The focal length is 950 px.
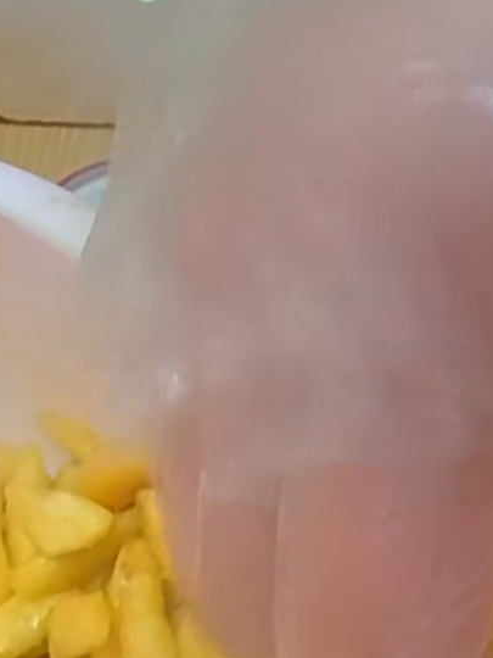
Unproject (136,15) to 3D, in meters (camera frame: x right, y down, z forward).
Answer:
(-0.043, -0.122, 0.368)

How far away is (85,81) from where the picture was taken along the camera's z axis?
400 millimetres

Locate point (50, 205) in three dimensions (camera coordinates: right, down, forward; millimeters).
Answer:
(-48, -30, 230)

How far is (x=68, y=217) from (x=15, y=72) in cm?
19.9

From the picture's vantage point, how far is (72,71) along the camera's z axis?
39.7 centimetres

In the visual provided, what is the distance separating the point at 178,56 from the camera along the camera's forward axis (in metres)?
0.382

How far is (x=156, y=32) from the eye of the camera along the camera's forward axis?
374mm

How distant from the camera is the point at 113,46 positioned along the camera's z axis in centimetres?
38.3

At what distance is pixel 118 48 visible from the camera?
1.258 feet

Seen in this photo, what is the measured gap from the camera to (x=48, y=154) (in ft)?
1.398

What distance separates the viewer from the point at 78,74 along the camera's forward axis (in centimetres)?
39.9

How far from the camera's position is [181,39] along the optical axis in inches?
14.77

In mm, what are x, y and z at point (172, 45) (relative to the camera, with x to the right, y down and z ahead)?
(-30, -113, 378)
